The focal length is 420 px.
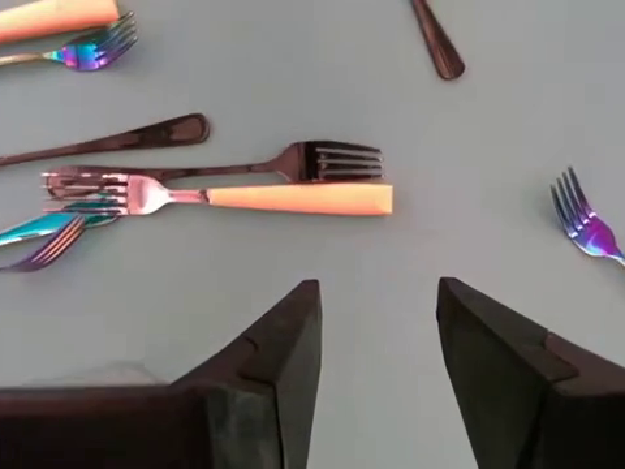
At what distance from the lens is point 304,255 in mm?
268

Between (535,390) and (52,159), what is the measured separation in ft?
0.958

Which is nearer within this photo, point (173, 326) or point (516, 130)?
point (173, 326)

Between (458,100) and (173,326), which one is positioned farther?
(458,100)

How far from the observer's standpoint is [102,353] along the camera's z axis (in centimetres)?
25.7

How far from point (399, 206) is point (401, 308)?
6.5 cm

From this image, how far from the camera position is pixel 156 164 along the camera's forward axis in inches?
10.63

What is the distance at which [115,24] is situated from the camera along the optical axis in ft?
0.905

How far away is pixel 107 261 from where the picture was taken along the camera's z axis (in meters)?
0.263

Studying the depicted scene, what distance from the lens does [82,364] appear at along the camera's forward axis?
0.840 ft

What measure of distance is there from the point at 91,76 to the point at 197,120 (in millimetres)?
73

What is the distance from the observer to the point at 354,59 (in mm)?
283

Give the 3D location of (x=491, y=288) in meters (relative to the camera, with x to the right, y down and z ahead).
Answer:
(0.116, 0.035, 0.270)

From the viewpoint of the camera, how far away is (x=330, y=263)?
0.879 feet

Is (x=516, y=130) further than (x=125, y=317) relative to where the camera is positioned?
Yes

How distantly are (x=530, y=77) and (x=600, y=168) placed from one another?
0.080 metres

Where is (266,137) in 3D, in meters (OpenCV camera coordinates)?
(-0.029, -0.062, 0.275)

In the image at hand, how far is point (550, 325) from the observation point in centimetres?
26.9

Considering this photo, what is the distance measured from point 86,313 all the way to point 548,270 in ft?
0.961

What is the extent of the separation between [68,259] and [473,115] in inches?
10.82

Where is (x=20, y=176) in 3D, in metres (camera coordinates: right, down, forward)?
(-0.179, -0.035, 0.266)
